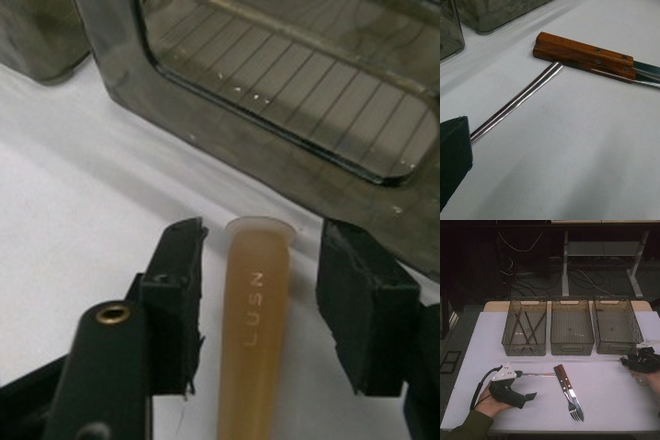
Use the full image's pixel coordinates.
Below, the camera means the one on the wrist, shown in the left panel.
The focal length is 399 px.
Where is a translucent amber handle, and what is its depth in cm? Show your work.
Pixel: (253, 330)
Opposite edges: (223, 327), (285, 330)
Size in the image = sqrt((285 - 223)**2 + (330 - 327)**2) = 62 px
Physical size ~ 1.7 cm
Depth = focal length * physical size / size in the image = 399 * 1.7 / 62 = 10.9 cm
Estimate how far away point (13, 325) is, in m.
0.122
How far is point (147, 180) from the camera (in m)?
0.143
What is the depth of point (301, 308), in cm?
12.0
